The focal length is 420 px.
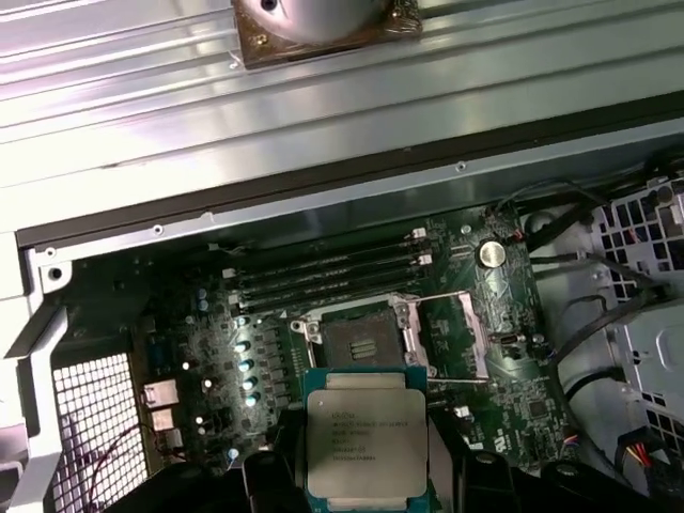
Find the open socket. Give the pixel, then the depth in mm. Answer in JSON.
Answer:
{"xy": [361, 342], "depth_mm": 326}

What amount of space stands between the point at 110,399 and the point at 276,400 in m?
0.11

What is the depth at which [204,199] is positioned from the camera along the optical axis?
0.615 ft

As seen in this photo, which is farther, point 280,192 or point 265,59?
point 265,59

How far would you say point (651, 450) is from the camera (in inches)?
11.04

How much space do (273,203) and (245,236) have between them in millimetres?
116

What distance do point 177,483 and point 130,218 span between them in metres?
0.13

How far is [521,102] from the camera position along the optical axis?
36.4cm

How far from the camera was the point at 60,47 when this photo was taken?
0.38 meters

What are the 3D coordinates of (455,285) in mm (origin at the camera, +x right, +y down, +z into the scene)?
(89, 19, 331)

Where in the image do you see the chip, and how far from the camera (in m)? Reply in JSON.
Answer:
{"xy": [366, 445], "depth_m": 0.144}

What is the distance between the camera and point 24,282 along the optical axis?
18.6 centimetres

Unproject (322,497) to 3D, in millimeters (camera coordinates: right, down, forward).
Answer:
(-7, 81, 144)

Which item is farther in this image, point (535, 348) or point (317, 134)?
point (317, 134)

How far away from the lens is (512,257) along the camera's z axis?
0.33 meters

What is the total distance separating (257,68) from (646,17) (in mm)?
341

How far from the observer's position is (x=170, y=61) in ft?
1.24

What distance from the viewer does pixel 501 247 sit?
328 millimetres

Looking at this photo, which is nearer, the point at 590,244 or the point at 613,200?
the point at 613,200
